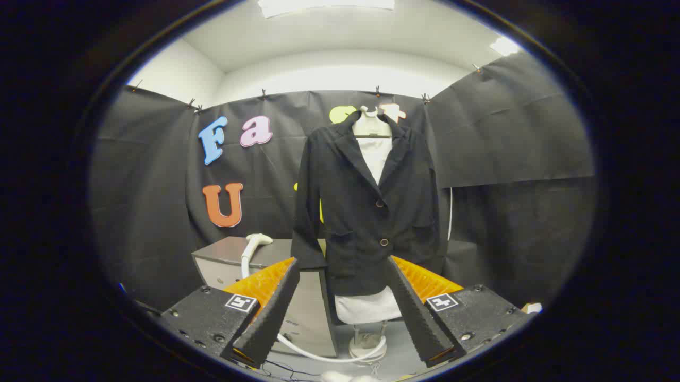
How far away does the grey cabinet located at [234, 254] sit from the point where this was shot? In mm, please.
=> It's about 483 mm away.
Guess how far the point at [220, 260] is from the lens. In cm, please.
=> 41.8 cm.
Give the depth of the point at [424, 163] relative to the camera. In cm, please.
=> About 51.9 cm.
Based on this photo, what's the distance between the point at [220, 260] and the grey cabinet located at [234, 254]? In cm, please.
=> Just about 6.8 cm.
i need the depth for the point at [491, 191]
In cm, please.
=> 64.8 cm.
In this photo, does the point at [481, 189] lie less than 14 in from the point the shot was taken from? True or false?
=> false
